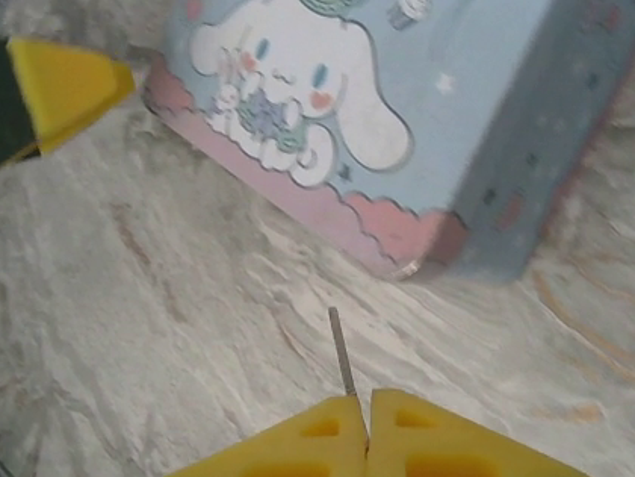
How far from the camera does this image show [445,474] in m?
0.073

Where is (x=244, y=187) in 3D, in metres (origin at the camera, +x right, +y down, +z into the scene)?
(-0.040, -0.029, 0.332)

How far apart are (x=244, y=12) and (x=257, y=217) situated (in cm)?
12.1

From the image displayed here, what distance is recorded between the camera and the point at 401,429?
0.263 feet

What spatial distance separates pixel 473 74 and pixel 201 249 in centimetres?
22.9

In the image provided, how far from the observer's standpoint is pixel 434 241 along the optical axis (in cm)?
16.2

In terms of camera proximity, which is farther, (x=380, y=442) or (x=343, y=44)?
(x=343, y=44)

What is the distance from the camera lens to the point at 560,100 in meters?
0.172

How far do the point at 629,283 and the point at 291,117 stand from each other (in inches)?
5.04

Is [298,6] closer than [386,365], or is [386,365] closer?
[298,6]

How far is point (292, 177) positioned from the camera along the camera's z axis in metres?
0.199

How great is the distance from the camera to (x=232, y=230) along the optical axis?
1.098 feet

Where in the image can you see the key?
[343, 355]

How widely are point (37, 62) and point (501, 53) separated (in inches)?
6.20

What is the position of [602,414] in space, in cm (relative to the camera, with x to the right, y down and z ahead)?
(9.5, 5.9, 19.4)

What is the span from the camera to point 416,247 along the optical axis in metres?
0.164

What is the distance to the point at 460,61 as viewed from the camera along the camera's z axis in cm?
15.9

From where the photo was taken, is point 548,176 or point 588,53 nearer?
point 588,53
